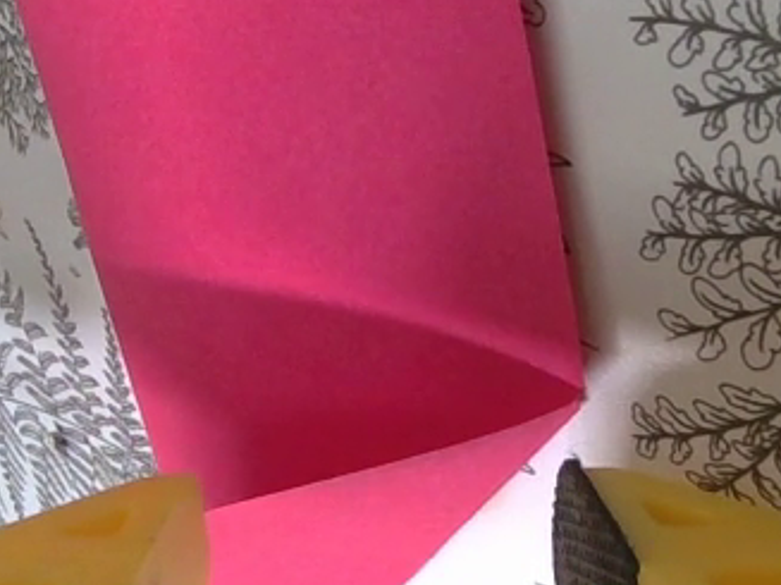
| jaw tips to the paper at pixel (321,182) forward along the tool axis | 3.0cm |
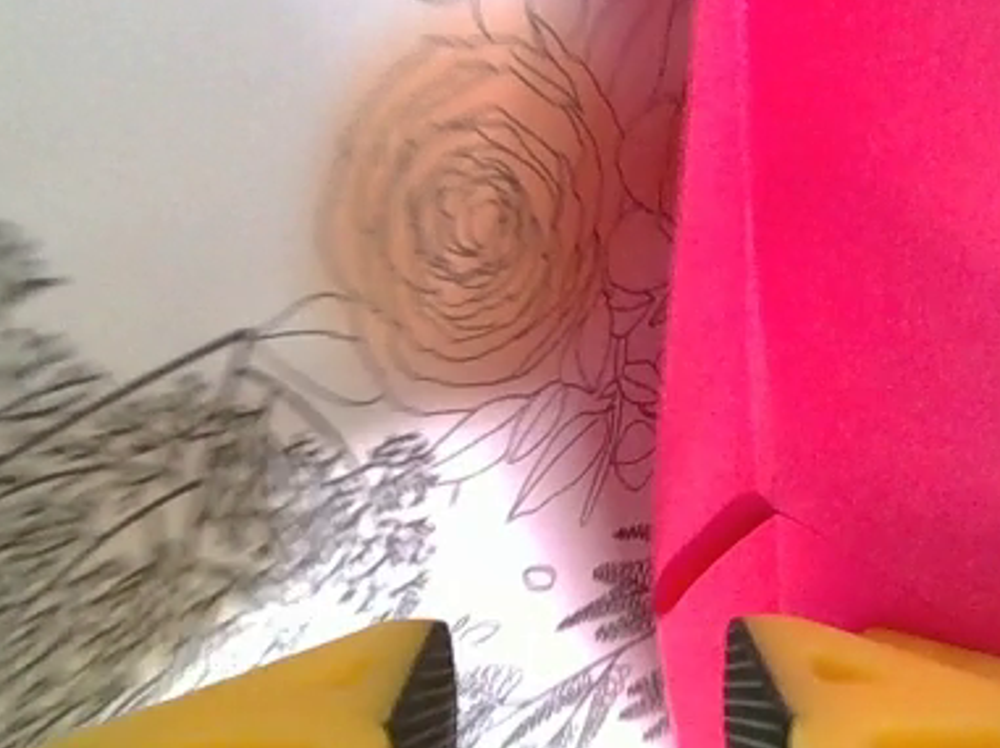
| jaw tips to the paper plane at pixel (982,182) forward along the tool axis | 3.2cm |
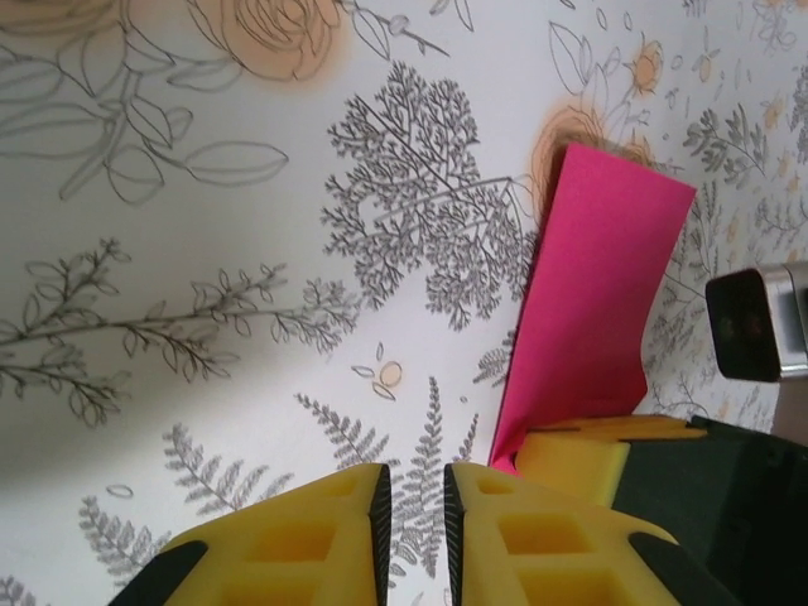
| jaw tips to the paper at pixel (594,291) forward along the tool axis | 10.3cm |
